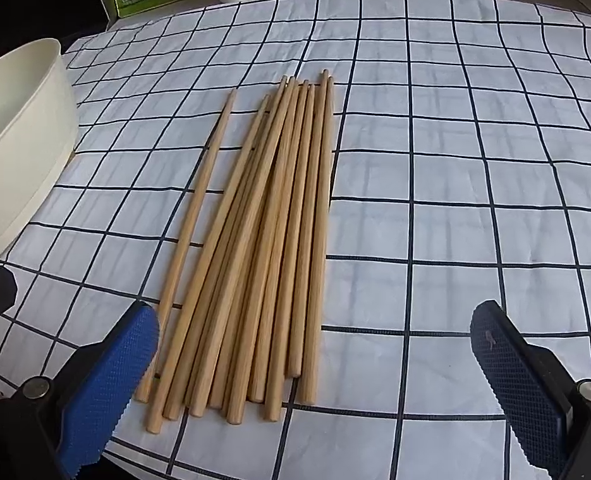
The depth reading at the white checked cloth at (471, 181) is 21.0 cm.
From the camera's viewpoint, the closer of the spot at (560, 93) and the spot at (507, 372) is the spot at (507, 372).
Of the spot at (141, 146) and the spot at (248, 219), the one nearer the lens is the spot at (248, 219).
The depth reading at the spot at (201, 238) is 21.7 cm.
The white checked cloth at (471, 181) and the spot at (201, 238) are 16.0 cm apart.
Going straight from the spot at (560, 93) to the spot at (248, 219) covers 25.9 cm.
